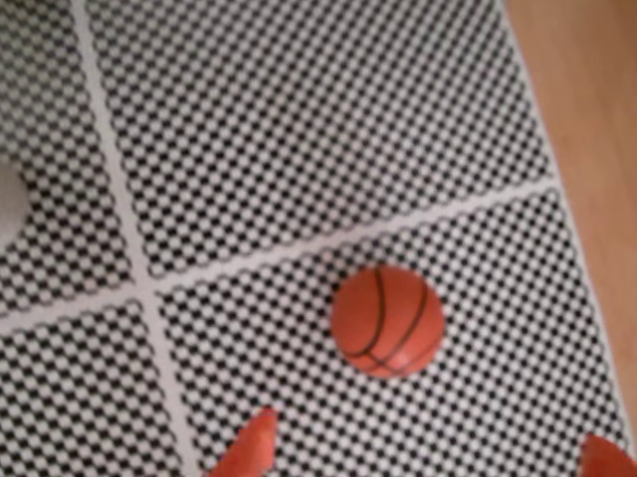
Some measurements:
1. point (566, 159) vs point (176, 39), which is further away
point (566, 159)
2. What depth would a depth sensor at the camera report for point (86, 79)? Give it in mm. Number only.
195
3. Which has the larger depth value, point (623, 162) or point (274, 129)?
point (623, 162)
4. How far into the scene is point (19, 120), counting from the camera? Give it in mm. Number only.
190
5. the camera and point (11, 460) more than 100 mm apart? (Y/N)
Y
